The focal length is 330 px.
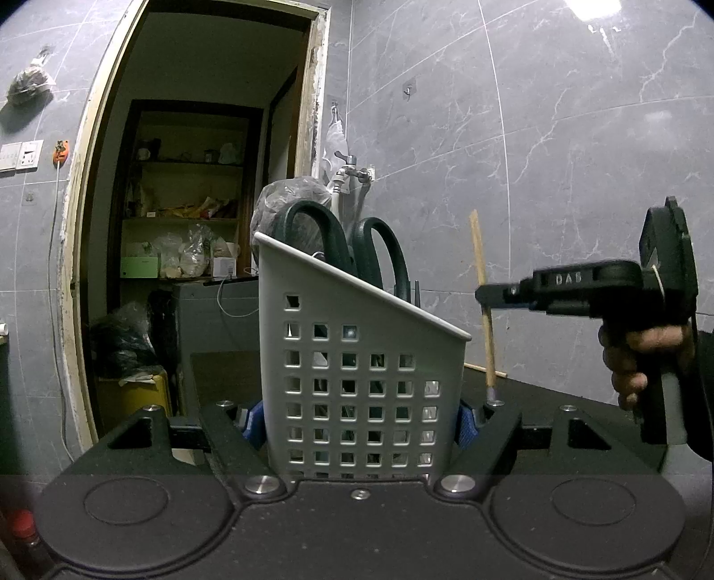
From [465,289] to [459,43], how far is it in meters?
0.578

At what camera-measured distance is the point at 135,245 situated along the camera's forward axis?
1.718m

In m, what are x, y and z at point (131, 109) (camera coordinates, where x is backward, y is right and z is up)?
(-1.497, -1.497, 1.302)

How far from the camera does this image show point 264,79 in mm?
1887

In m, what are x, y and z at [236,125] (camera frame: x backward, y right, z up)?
(-1.946, -0.857, 1.268)

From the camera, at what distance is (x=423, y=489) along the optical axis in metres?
0.061

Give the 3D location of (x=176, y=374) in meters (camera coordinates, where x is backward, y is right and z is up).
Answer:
(-1.443, -0.903, -0.325)

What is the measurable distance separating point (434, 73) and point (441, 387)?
0.806 metres

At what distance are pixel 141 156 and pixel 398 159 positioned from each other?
6.006 feet

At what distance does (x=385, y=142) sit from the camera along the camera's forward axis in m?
0.828

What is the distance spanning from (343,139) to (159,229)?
59.43 inches

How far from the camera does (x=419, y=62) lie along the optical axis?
2.234 ft

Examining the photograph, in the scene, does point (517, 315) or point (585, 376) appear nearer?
point (585, 376)

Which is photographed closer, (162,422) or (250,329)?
(162,422)

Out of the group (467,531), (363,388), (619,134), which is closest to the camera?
(467,531)

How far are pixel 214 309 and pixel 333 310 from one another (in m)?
1.208

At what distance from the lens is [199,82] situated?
5.517 ft

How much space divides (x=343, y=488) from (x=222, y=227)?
86.76 inches

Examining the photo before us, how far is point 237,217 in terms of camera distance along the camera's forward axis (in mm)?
2020

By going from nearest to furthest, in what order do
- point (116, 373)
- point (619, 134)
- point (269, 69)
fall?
point (619, 134)
point (116, 373)
point (269, 69)

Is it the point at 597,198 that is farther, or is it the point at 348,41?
the point at 348,41

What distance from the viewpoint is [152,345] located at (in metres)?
1.545

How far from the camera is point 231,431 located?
8.4cm
